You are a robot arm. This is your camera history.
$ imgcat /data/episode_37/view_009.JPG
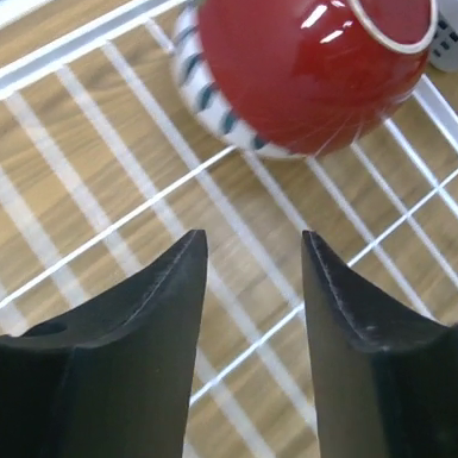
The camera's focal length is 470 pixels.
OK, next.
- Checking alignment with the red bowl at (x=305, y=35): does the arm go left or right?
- right
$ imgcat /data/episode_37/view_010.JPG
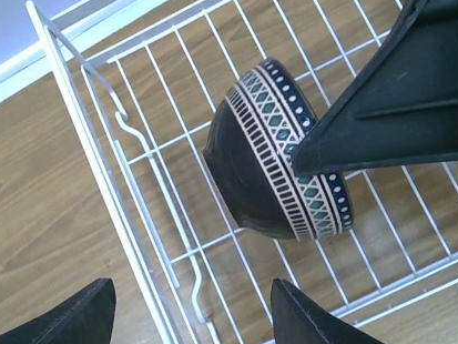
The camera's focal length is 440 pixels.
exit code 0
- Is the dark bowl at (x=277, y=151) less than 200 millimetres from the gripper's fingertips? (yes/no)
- yes
